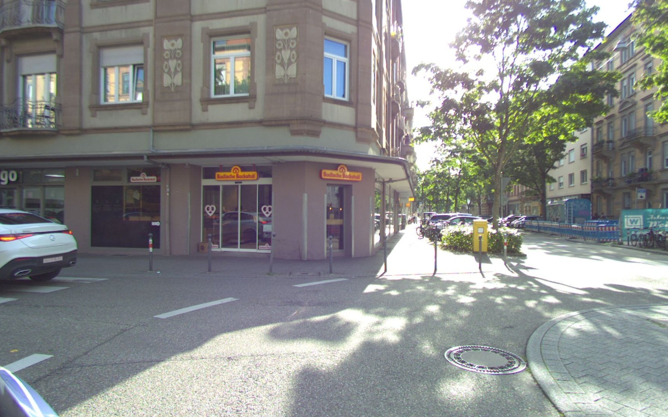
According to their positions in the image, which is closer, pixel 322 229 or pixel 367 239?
pixel 322 229

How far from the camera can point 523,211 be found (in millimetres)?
69090

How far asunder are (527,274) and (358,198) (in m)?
5.41

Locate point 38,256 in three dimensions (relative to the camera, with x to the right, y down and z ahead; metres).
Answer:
(-5.37, 0.85, 6.98)

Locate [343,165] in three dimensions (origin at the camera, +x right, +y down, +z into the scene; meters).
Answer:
(0.29, -1.33, 12.26)

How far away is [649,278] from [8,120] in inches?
806

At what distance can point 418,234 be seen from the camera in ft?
77.6

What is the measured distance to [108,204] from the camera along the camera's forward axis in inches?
521

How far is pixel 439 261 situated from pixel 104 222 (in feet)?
37.5

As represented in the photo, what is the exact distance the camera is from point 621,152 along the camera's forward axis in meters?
35.3

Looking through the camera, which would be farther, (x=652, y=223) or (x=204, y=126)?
(x=652, y=223)

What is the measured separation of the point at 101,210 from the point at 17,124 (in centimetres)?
503

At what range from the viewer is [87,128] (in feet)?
44.4

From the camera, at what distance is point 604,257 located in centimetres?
1463

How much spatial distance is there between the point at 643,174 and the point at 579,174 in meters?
14.2

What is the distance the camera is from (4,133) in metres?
13.8

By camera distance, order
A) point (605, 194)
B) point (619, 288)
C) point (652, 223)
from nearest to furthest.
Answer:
point (619, 288) → point (652, 223) → point (605, 194)

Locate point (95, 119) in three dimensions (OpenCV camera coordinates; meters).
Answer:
(-8.32, -3.03, 13.42)

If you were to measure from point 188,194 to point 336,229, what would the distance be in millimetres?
5037

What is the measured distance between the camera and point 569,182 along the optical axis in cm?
4807

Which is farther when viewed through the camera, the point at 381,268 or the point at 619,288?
the point at 381,268

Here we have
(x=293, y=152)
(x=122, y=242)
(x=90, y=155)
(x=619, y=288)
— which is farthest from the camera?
(x=122, y=242)

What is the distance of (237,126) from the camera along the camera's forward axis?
12229 mm
